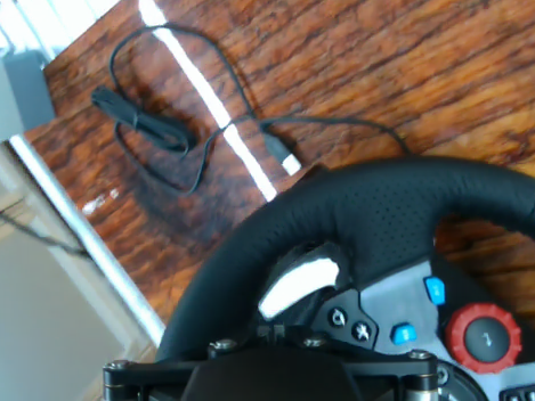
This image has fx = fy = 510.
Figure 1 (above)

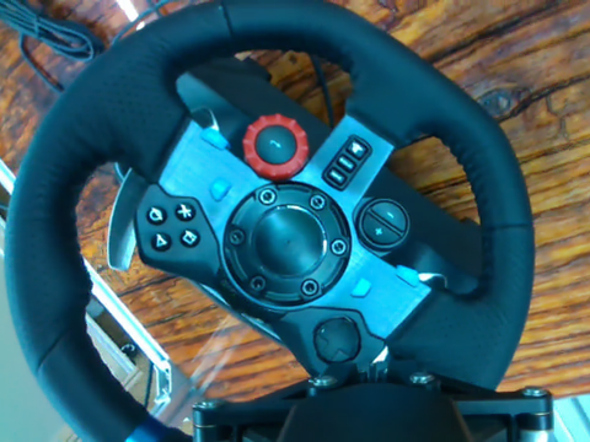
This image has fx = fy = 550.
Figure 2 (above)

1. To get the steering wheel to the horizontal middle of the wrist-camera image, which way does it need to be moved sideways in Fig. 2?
Right
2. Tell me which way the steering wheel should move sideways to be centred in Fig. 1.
Left
